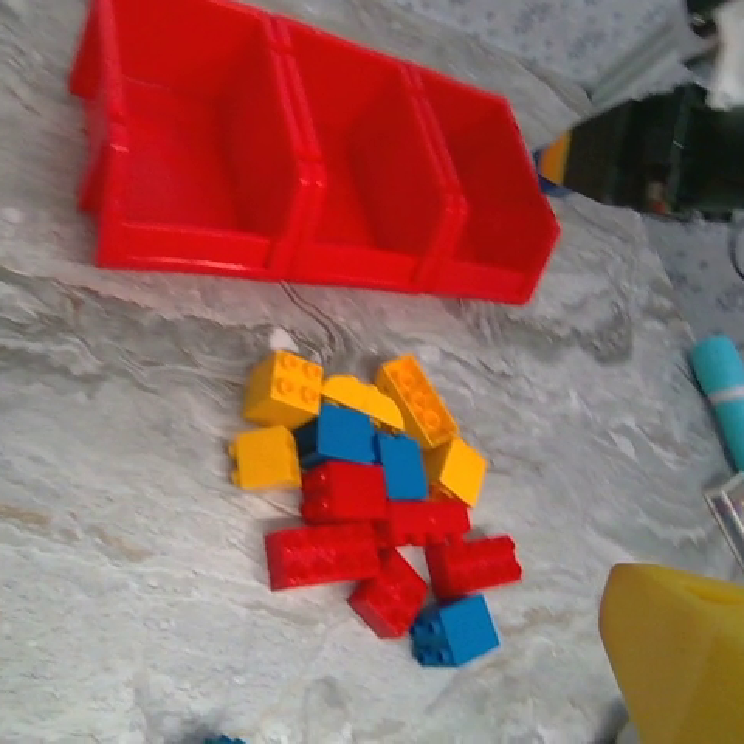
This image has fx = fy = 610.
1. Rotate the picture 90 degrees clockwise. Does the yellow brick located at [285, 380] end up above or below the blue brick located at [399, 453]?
above
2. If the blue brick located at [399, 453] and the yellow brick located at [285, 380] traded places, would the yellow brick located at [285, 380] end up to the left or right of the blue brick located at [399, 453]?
right
